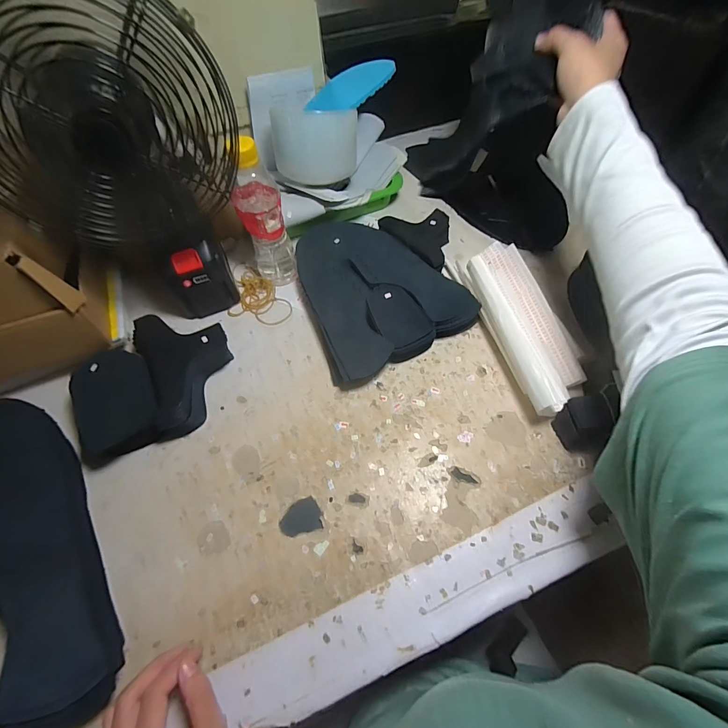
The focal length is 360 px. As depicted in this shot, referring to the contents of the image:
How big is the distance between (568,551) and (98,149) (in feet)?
1.795

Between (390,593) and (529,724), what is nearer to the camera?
(529,724)

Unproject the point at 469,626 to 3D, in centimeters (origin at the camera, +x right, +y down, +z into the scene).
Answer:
(9.3, 23.2, 31.9)

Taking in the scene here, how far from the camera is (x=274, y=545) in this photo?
0.357m

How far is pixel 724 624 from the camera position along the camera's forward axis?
0.146 meters

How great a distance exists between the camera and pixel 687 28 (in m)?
1.195

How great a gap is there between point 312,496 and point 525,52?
0.521 metres

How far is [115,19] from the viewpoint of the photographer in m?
0.273

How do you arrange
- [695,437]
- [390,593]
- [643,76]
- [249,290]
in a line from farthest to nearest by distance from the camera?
[643,76]
[249,290]
[390,593]
[695,437]

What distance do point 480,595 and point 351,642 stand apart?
12.2 centimetres

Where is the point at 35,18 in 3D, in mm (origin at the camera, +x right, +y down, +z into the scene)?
(-220, -232, 242)

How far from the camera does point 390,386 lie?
438mm

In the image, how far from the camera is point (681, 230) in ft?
0.890

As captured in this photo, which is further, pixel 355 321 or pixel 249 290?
pixel 249 290

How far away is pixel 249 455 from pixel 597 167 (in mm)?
438

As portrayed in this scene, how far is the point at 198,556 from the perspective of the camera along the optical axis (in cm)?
35.6

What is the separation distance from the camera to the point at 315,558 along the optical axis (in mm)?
348

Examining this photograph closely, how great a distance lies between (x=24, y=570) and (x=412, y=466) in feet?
1.167

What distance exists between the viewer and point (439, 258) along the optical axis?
494 mm

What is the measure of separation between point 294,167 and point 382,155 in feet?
0.483

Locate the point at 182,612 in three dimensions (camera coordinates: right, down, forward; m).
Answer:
(-0.167, 0.228, 0.331)

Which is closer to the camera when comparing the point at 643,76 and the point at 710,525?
the point at 710,525

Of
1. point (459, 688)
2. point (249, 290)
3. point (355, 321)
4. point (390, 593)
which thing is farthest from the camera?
point (249, 290)
